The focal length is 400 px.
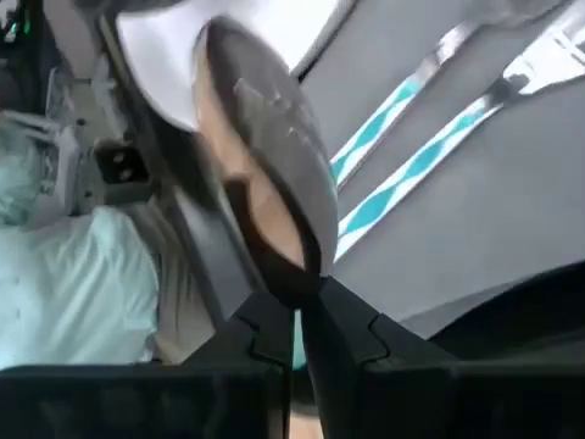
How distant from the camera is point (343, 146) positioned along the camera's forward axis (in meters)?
0.177

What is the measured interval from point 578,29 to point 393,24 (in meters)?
0.061

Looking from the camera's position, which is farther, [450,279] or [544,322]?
[450,279]

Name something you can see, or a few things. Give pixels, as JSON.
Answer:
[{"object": "metal spoon", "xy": [263, 160]}, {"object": "light green shirt", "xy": [15, 281]}]

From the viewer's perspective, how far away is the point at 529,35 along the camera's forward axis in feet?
0.401

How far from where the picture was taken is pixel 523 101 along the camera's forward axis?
0.413 ft

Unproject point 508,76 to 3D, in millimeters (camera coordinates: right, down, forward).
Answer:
(68, -45, 128)

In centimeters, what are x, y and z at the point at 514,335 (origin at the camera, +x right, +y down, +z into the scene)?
(7.2, 3.8, 13.3)

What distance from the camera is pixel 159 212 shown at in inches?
13.78

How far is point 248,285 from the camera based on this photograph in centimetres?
26.5

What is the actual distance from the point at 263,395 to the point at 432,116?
0.445ft

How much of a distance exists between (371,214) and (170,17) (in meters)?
0.211

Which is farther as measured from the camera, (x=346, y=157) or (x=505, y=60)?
(x=346, y=157)

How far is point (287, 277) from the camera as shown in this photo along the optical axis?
8.2 cm

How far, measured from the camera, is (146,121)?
0.333m

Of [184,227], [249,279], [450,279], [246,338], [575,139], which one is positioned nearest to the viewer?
[246,338]

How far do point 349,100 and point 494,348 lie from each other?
109mm

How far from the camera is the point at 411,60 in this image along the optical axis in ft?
0.490
